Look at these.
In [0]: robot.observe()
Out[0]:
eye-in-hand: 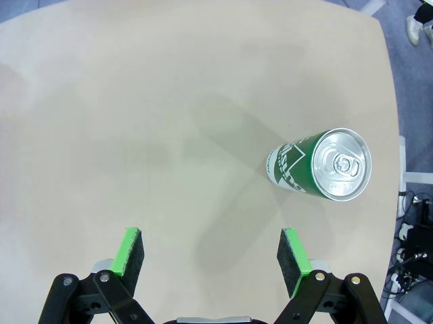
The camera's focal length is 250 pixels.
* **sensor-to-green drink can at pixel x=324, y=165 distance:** 17 centimeters.
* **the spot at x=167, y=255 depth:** 29 centimeters.
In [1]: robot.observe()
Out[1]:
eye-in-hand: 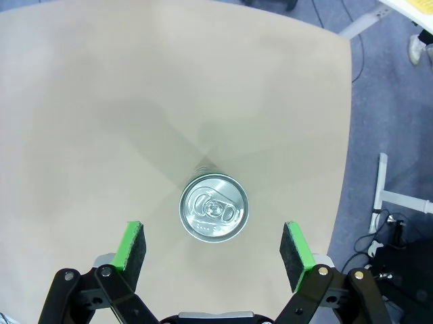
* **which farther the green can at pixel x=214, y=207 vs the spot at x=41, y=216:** The spot at x=41, y=216.
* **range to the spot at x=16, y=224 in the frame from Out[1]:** 30 centimeters.
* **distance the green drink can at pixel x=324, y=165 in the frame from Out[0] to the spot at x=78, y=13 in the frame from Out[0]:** 41 centimeters.
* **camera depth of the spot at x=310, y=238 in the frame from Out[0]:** 31 centimeters.
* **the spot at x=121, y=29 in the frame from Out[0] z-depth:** 30 centimeters.
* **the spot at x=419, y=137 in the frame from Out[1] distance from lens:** 136 centimeters.
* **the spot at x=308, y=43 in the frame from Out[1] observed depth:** 33 centimeters.
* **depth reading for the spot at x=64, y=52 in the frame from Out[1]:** 30 centimeters.
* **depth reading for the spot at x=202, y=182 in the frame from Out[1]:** 19 centimeters.
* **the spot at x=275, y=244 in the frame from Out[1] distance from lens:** 35 centimeters.
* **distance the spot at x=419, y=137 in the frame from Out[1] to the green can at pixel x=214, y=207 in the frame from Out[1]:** 192 centimeters.
